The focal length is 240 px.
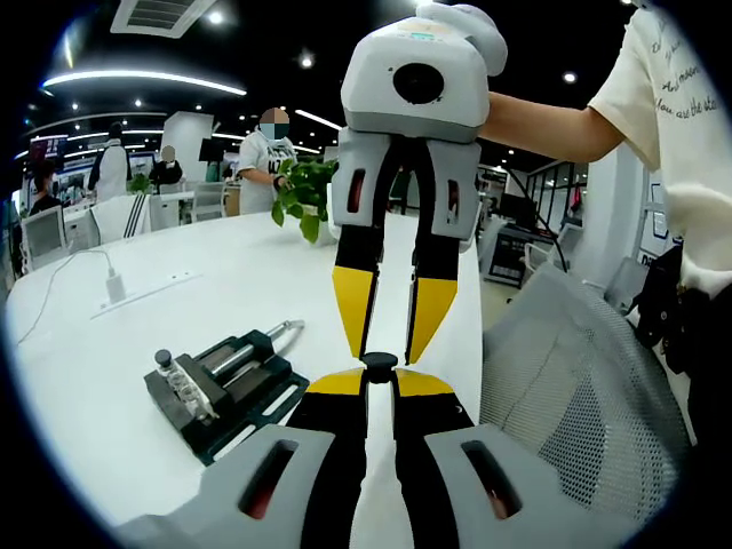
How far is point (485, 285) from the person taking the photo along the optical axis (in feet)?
8.540

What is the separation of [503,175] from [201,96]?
717.4cm

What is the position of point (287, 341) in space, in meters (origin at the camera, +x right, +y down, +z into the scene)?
(-0.119, 0.101, 0.303)

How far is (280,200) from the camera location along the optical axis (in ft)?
2.313

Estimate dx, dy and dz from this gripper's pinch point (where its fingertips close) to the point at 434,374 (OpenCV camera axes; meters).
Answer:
(0.071, 0.077, 0.163)

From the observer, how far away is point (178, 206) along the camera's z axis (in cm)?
220.7

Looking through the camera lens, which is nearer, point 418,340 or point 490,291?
point 418,340

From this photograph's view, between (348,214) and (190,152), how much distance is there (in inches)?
224.35

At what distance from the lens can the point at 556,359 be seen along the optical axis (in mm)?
201

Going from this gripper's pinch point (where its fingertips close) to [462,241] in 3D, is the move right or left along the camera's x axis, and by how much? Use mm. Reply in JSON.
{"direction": "right", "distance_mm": 42}

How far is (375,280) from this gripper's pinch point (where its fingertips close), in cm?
5.2

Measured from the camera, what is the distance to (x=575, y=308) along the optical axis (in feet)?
0.702

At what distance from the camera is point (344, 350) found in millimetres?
305

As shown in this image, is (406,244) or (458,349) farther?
(406,244)

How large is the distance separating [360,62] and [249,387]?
25.6 centimetres

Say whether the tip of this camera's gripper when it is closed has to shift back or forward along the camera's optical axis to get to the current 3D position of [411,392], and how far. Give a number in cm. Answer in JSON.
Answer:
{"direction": "back", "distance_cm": 2.9}

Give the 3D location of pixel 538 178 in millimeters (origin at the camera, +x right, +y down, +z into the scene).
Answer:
(4131, -2228, 4833)

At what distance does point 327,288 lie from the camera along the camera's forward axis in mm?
479

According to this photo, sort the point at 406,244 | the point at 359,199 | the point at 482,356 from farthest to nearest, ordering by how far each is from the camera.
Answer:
the point at 406,244, the point at 482,356, the point at 359,199

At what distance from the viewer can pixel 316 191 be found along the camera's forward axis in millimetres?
696

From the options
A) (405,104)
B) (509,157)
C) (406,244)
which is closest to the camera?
(405,104)

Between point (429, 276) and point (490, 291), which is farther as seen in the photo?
point (490, 291)

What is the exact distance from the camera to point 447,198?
12.1cm

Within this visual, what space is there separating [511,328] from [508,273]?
2.775 metres

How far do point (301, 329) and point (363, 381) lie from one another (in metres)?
0.262

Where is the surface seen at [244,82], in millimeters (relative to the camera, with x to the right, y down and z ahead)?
(-2521, -3543, 3132)

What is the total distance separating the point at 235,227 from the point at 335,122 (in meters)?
5.416
